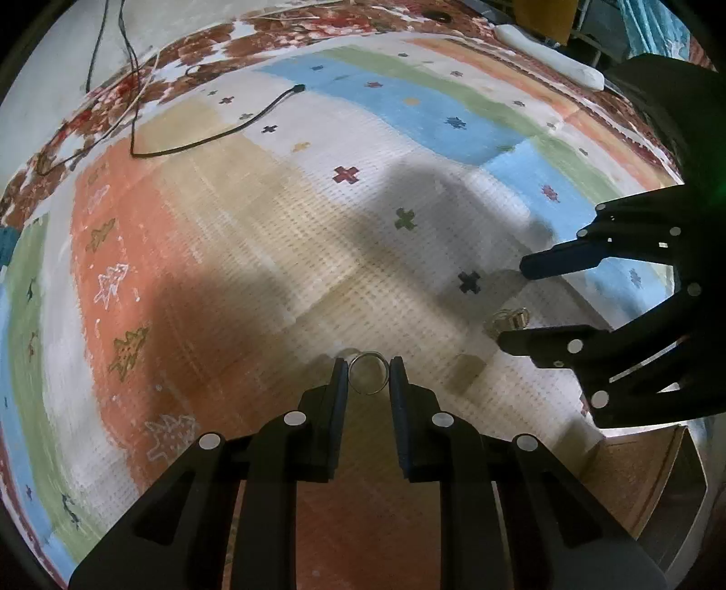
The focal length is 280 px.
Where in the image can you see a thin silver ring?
(369, 372)

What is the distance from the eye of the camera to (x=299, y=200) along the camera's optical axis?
0.176 meters

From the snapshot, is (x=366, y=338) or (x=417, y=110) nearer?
(x=366, y=338)

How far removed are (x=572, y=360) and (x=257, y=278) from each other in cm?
16.3

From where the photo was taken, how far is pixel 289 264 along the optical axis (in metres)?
0.156

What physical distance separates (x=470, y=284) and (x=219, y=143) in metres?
0.251

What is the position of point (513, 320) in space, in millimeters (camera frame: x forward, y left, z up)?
(146, -84, -12)

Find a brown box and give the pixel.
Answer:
(644, 481)

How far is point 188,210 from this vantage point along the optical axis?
0.565 feet

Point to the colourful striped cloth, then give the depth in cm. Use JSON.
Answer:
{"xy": [226, 272], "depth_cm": 15.2}

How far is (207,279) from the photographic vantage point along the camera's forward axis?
150 millimetres

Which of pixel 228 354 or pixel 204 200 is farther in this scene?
pixel 204 200

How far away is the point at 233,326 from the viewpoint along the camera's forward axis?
0.457 ft

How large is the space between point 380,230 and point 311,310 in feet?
0.213

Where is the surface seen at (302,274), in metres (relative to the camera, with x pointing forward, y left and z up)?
(0.154, 0.037, 0.014)

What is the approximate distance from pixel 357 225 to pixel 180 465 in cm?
15.3

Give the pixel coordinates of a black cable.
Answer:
[213,138]

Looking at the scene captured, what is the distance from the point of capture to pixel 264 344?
0.137 m

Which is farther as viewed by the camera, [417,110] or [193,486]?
[417,110]

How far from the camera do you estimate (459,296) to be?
0.154 meters

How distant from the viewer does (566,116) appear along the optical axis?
31.5 centimetres
